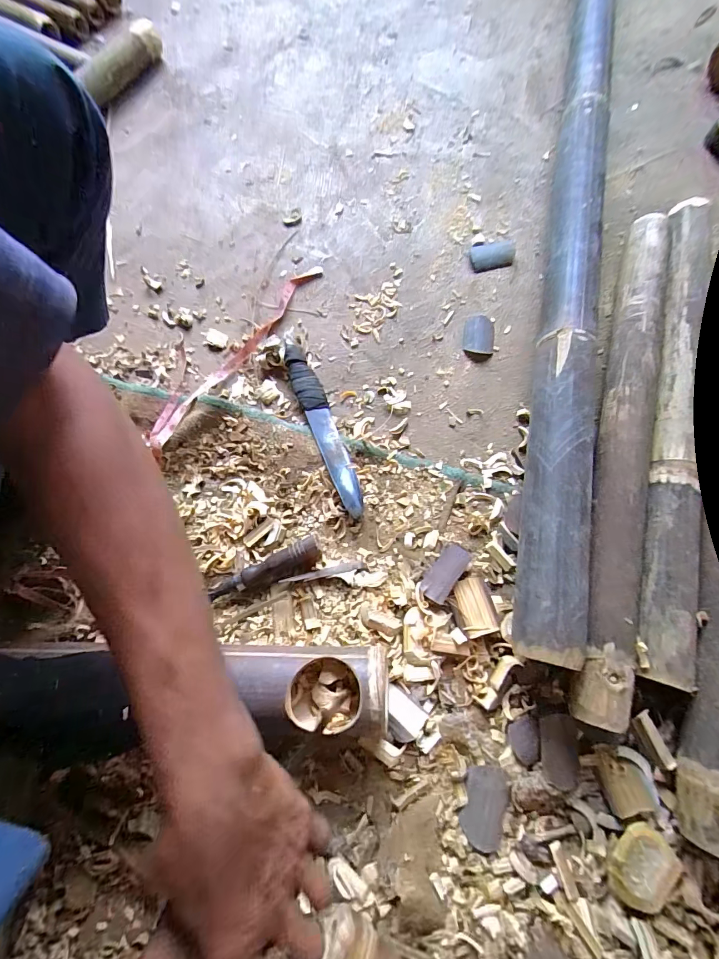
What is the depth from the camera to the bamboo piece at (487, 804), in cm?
41.0
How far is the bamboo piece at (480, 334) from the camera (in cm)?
57.3
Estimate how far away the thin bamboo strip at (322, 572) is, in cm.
48.3
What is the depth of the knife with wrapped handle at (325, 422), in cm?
53.4
